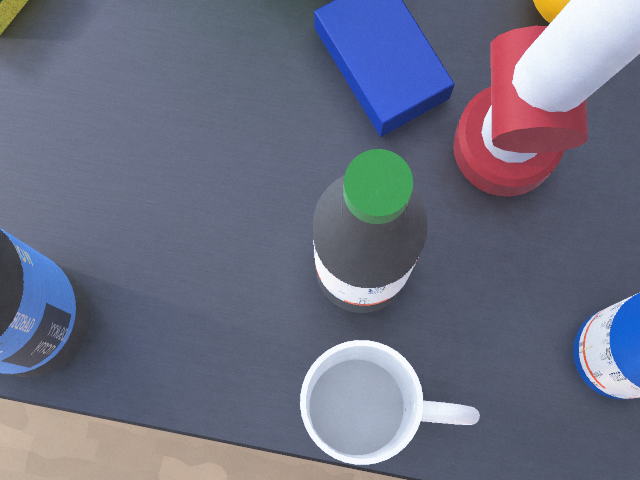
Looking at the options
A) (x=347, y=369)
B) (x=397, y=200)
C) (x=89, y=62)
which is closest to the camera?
(x=397, y=200)

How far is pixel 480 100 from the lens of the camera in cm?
66.1

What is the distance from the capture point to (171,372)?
666 mm

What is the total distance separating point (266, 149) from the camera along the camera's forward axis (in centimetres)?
69.3

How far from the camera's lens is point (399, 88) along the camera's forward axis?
0.667 metres

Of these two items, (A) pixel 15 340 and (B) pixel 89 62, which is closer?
(A) pixel 15 340

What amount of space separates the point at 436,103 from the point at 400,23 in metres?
0.058

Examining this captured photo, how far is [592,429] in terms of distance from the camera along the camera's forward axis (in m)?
0.657

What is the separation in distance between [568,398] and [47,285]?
1.080ft

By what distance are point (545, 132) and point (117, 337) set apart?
0.986 ft

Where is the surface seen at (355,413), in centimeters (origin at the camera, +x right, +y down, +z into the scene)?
(2.2, 10.9, 65.6)

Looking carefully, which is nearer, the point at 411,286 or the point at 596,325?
the point at 596,325

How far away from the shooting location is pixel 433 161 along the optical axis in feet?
2.265

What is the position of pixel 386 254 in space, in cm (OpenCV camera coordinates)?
(3.3, 0.7, 51.4)

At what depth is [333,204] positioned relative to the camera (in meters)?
0.515

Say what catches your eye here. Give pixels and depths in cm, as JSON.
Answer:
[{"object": "box", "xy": [384, 59], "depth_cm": 67.1}]

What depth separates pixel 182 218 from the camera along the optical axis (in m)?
0.685

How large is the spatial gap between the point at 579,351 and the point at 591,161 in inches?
5.09
